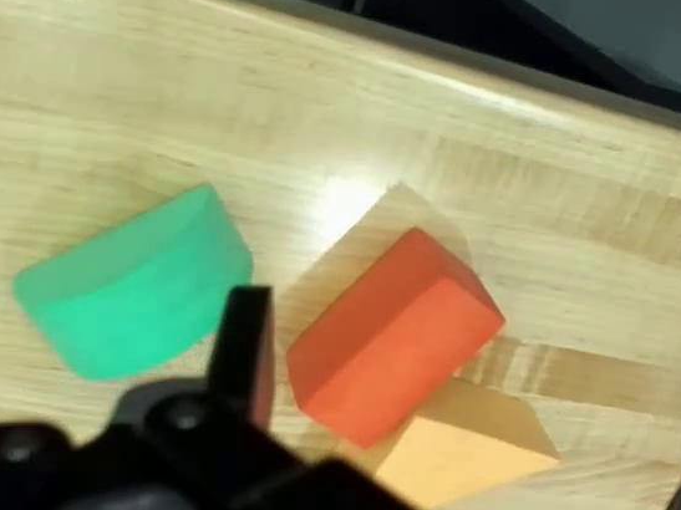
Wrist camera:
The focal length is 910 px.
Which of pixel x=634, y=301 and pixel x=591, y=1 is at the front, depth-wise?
pixel x=634, y=301

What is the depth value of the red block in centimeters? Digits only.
33.5

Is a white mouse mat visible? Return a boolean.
false

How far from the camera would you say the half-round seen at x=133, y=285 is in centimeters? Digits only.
30.4

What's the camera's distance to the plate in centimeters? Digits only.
not visible

